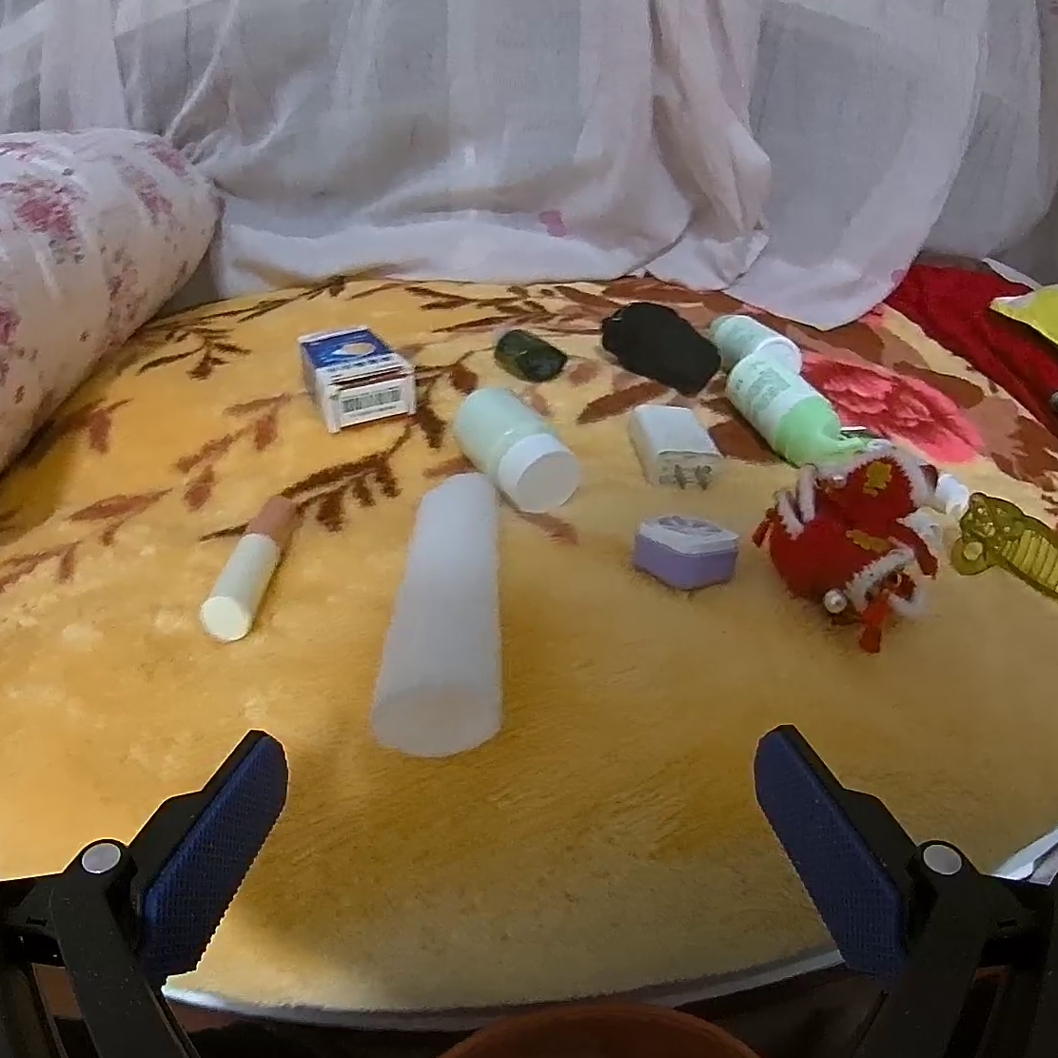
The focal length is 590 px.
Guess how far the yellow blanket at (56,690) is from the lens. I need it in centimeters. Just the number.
14.8
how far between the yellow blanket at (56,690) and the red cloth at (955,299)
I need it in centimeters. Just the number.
85.5
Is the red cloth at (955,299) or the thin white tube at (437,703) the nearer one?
thin white tube
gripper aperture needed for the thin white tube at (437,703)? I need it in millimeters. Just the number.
28
